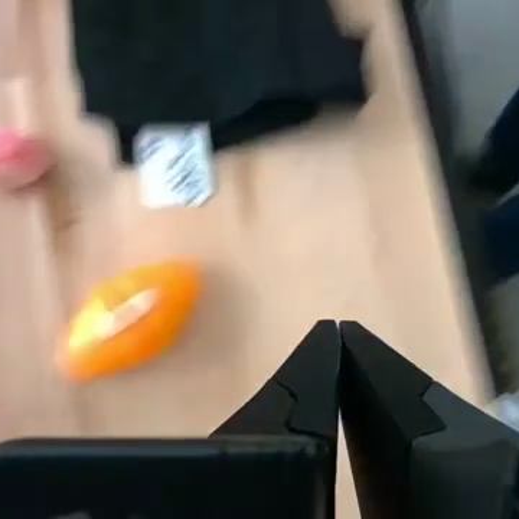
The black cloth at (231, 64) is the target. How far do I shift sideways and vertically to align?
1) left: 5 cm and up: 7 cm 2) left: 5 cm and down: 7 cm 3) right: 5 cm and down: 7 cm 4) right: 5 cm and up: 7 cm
1) left: 5 cm and up: 7 cm
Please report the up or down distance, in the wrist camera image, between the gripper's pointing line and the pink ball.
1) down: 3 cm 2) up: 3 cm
2) up: 3 cm
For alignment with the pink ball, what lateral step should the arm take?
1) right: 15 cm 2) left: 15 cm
2) left: 15 cm
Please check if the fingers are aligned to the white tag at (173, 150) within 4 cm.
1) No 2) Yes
1) No
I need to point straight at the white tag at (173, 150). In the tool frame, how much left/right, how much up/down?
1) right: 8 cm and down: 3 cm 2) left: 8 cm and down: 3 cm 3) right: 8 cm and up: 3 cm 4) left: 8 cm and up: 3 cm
4) left: 8 cm and up: 3 cm
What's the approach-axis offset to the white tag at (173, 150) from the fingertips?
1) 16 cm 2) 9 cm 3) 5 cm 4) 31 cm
1) 16 cm
